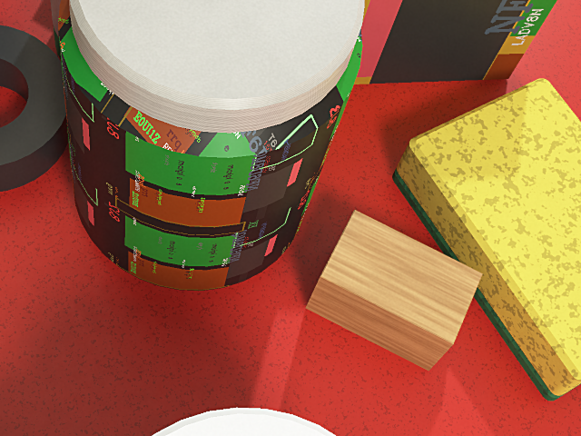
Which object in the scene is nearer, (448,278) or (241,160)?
(241,160)

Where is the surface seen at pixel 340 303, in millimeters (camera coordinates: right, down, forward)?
(17, 30, 334)

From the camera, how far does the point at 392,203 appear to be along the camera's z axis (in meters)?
0.375

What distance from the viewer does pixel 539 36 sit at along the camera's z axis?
1.392ft

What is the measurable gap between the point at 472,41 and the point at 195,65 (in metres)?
0.169

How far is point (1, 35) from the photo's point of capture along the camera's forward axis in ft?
1.178

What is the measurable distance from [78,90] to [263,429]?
105mm

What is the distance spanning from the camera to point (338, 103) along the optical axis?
10.62 inches

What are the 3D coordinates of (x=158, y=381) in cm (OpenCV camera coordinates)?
(-4.5, 5.5, 33.0)

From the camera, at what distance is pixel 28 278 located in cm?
33.9

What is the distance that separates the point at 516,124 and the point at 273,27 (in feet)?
0.472

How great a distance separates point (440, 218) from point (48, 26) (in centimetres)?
17.2

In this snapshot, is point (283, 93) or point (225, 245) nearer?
point (283, 93)

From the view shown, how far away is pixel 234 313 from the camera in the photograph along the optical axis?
345 mm

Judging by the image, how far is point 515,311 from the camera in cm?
34.0

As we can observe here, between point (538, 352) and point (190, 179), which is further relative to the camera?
point (538, 352)

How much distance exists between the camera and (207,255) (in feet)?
1.029

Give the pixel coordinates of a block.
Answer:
[394,291]
